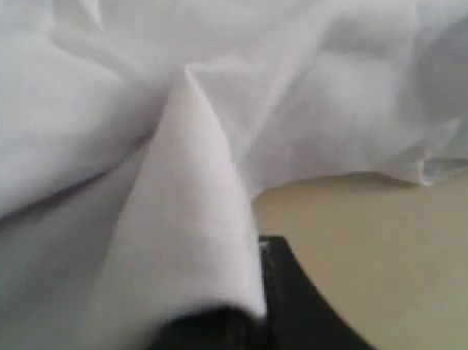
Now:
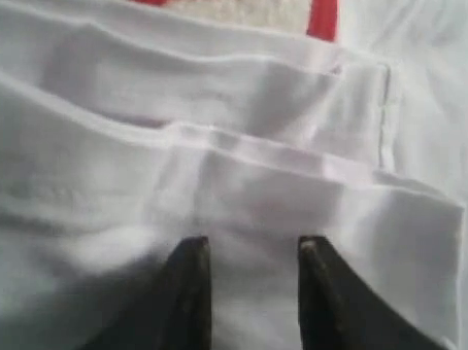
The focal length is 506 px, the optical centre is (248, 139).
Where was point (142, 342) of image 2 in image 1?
on the gripper
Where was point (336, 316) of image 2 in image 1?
on the gripper
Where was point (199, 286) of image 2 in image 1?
on the gripper
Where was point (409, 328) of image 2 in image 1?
on the gripper
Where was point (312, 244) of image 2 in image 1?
on the gripper
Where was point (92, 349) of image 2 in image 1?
on the gripper
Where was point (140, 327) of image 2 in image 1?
on the gripper
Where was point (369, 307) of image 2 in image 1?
on the gripper
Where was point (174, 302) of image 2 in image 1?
on the gripper
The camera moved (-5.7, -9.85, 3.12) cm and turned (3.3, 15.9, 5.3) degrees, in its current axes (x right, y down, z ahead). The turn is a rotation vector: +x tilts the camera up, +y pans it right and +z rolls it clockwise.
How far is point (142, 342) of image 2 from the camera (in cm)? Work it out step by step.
In image 1: it moves with the camera, so can't triangulate
Depth by eye ≈ 7.5 cm
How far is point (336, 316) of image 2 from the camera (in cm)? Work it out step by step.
In image 1: it moves with the camera, so can't triangulate
Depth by eye ≈ 8.2 cm
